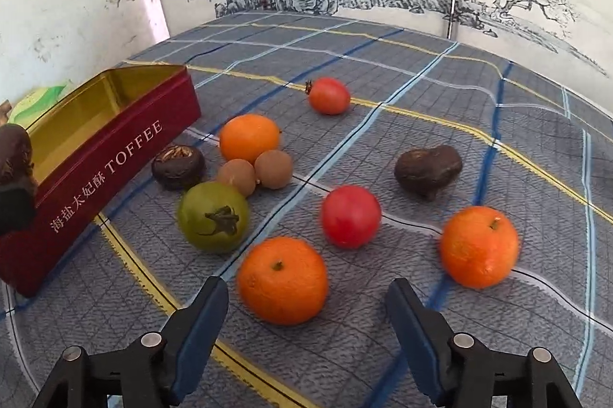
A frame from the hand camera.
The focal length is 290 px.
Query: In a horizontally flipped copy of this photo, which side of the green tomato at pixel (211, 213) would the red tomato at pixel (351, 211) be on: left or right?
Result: Left.
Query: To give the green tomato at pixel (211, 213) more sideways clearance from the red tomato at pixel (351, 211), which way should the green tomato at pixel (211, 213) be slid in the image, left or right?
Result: Left.
